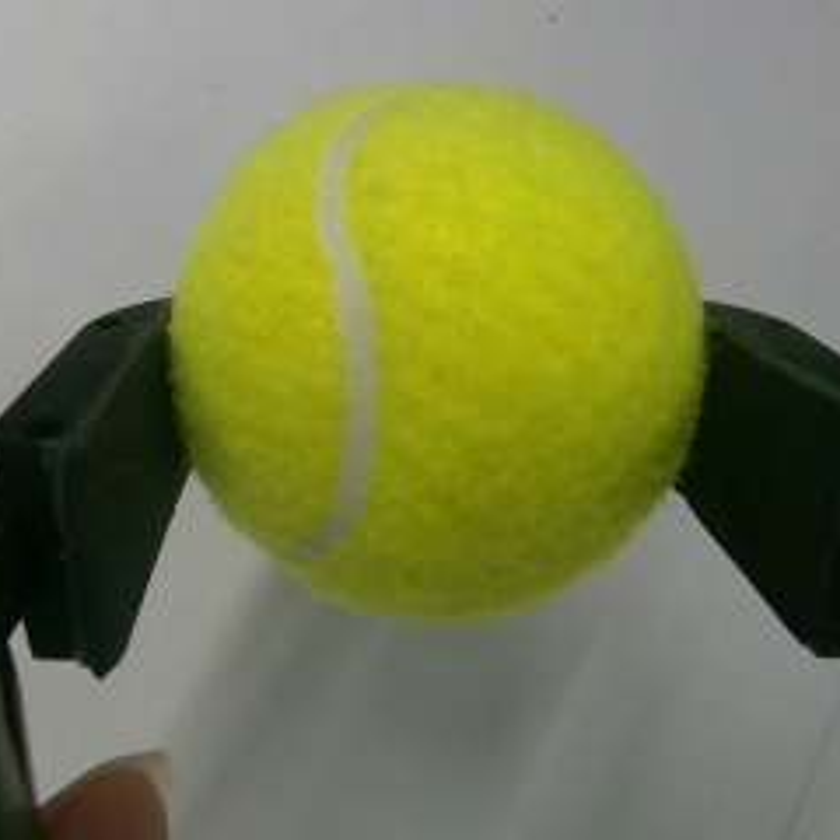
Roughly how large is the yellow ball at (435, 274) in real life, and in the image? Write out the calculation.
True span ≈ 6.6 cm
Edge pixels: (435, 85), (435, 617)
Span in the image = 617 - 85 = 532 px
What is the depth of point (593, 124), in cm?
21.8
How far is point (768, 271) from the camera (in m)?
0.202
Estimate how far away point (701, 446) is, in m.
0.103
